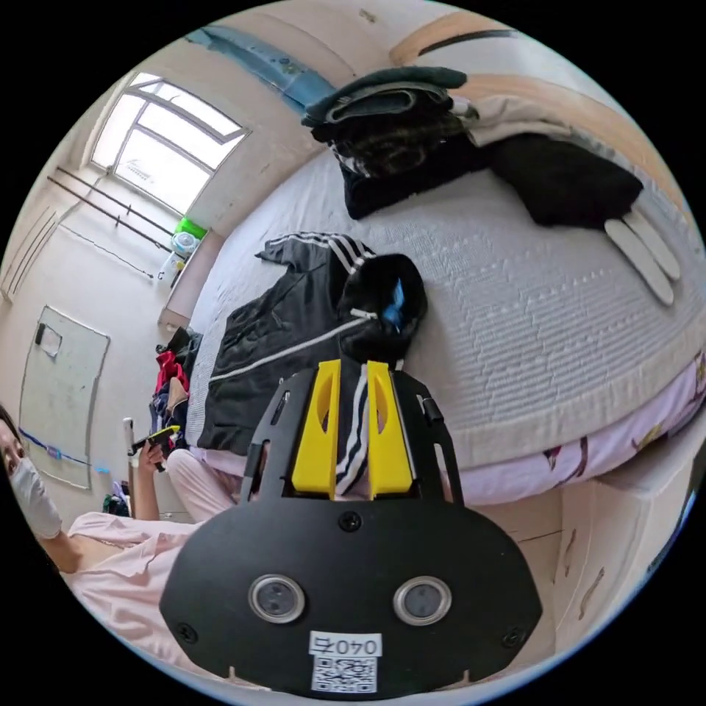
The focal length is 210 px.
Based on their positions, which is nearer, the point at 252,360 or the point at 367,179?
the point at 367,179

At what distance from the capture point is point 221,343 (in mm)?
612

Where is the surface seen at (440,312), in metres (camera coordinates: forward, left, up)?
(0.243, -0.110, 0.063)

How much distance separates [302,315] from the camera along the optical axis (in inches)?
15.28

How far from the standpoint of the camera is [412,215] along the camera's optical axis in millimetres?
327

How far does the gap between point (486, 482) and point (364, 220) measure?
51.6 cm

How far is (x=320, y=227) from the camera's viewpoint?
513 mm

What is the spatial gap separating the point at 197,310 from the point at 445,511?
5.588 ft

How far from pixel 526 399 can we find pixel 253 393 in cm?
46.4

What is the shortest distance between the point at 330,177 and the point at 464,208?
0.73 meters

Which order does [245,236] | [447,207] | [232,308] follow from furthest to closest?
[245,236] > [232,308] > [447,207]

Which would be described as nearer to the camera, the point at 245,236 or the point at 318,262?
the point at 318,262

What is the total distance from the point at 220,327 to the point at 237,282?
22.9 cm

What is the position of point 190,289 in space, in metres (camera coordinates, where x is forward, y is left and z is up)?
(1.406, 1.426, 0.643)

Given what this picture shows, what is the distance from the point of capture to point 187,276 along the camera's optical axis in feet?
4.55

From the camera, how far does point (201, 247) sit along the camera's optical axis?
1513 mm

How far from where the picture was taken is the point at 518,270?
7.65 inches

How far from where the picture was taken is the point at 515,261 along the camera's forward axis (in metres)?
0.20

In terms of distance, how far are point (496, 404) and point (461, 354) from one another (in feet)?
0.22

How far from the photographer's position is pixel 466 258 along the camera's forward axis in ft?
0.79

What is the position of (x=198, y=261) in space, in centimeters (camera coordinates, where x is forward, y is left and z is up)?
(147.6, 146.4, 95.4)

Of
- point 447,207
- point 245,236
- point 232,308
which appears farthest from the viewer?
point 245,236

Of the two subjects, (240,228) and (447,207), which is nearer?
(447,207)
